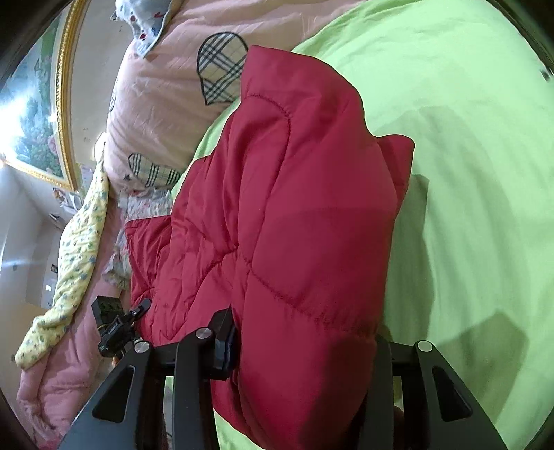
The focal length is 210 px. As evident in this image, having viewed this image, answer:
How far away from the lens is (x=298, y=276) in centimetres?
6.8

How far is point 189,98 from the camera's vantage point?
1.305 feet

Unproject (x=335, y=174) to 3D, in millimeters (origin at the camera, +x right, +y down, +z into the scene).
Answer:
(19, -22, 72)

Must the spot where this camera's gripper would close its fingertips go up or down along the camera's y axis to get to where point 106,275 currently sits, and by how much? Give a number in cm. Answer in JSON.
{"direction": "down", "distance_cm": 11.6}

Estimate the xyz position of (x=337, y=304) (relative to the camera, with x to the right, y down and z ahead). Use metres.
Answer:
(0.018, 0.021, 0.062)

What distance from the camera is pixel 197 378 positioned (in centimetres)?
5.2

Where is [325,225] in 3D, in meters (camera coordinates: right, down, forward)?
(0.015, -0.003, 0.069)

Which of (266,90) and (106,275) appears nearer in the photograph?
(266,90)

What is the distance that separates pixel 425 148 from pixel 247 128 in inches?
5.65

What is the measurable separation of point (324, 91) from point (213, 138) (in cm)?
48.1

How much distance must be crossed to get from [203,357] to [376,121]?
0.779ft

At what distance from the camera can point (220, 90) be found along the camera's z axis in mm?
391

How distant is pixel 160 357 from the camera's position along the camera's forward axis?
64 mm

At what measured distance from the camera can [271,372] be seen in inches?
2.50

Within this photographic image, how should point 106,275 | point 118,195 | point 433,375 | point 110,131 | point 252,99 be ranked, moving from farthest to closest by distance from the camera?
point 118,195 > point 106,275 > point 110,131 > point 252,99 > point 433,375

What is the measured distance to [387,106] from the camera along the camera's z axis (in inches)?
6.81

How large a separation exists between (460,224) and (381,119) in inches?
5.21

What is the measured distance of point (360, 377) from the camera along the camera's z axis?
54 mm

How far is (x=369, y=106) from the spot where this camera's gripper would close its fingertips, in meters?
0.215

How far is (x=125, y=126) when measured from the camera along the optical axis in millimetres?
441

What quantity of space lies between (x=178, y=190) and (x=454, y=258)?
29.33 inches

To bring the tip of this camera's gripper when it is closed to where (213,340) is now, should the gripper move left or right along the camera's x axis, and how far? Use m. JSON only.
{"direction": "left", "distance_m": 0.028}

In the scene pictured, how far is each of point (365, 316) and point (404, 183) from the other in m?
0.080

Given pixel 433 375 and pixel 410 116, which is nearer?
pixel 433 375

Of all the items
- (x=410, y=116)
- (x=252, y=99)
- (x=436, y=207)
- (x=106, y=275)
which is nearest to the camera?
(x=252, y=99)

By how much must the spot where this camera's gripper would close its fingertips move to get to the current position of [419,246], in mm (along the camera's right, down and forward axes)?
(100, -28, 3)

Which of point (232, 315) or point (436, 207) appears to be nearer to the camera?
point (232, 315)
